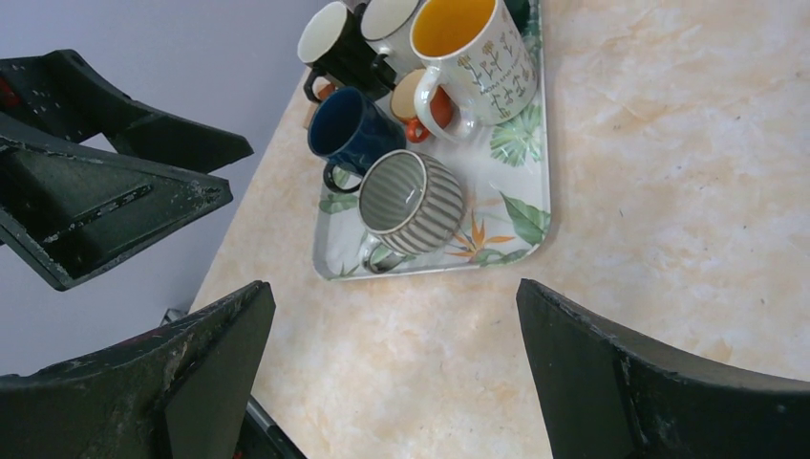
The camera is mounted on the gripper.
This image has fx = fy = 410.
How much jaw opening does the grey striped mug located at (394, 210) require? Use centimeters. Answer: 10.4
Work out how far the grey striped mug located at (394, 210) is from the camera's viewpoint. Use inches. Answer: 16.7
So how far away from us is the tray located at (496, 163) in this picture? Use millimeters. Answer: 432
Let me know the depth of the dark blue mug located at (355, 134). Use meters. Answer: 0.440
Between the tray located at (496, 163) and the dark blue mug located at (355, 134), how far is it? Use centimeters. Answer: 15.1
